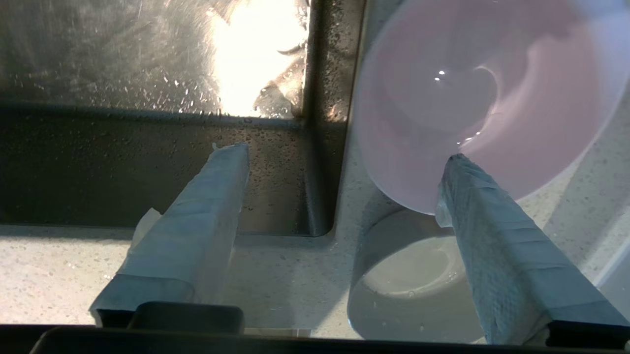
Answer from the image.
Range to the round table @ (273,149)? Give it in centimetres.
Not in this picture.
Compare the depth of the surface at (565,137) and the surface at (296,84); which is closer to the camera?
The surface at (565,137).
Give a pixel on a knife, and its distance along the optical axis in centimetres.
Not visible.
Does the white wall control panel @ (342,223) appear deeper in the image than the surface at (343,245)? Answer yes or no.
No white wall control panel in this image.
